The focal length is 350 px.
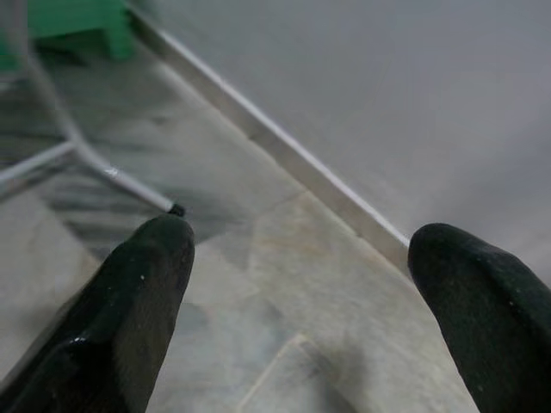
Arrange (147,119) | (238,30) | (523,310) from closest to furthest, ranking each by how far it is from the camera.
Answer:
(523,310)
(238,30)
(147,119)

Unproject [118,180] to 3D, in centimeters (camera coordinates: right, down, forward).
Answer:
(-35.0, -6.0, 76.7)

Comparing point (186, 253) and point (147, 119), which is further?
point (147, 119)

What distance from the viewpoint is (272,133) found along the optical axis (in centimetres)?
93.0

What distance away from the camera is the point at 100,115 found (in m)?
0.900

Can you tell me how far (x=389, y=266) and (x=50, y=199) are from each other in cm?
83.5

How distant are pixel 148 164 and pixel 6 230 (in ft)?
1.092

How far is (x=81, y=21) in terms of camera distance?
0.883m

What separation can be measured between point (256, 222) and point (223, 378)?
0.351 m

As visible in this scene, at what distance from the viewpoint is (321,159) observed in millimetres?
886

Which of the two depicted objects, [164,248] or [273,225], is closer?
[164,248]

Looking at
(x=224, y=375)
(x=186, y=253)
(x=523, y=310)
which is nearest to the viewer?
(x=523, y=310)

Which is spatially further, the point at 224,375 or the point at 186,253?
the point at 224,375

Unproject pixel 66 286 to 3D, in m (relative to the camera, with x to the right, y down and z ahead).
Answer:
(-0.436, 0.163, 0.720)

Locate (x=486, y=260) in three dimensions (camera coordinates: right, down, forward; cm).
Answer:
(4.4, 1.1, 7.2)

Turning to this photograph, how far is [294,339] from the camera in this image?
29.34 inches

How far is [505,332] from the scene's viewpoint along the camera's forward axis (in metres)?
0.063

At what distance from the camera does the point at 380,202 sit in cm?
83.6

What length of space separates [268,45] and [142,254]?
81.3 cm

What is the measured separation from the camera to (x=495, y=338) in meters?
0.065

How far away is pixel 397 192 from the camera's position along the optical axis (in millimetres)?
784

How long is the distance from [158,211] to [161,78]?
0.442 m

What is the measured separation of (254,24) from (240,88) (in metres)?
0.179
